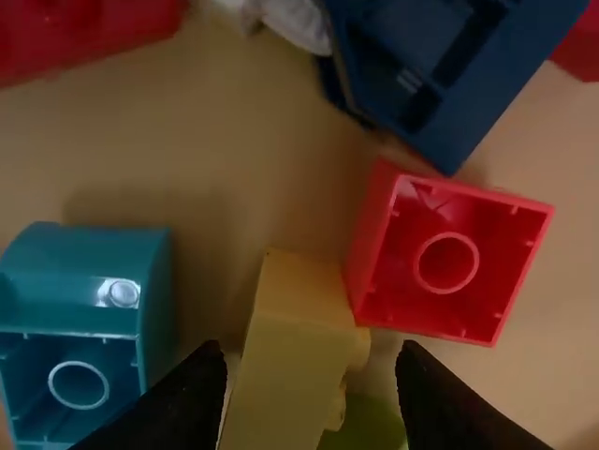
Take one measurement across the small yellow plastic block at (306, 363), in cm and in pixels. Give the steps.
Physical span ≈ 2.0 cm
Edge pixels: (245, 348), (345, 373)
Span in pixels = √((345 − 245)² + (373 − 348)²) = 103 px
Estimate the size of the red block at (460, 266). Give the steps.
Physical span ≈ 3.5 cm
Edge pixels: (354, 237), (521, 283)
Span in pixels = √((521 − 354)² + (283 − 237)²) = 173 px
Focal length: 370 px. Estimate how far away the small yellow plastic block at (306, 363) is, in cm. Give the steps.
Distance from the camera = focal length × physical span ÷ span in pixels = 370 × 2.0 ÷ 103 = 7.2 cm
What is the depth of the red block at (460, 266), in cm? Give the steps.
Distance from the camera = focal length × physical span ÷ span in pixels = 370 × 3.5 ÷ 173 = 7.5 cm
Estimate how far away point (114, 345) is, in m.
0.080
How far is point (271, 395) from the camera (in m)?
0.070
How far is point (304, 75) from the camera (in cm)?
8.1
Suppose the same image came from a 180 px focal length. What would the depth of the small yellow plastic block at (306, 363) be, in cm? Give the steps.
Distance from the camera = focal length × physical span ÷ span in pixels = 180 × 2.0 ÷ 103 = 3.5 cm
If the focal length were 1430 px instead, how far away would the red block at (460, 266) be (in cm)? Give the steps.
Distance from the camera = focal length × physical span ÷ span in pixels = 1430 × 3.5 ÷ 173 = 28.9 cm
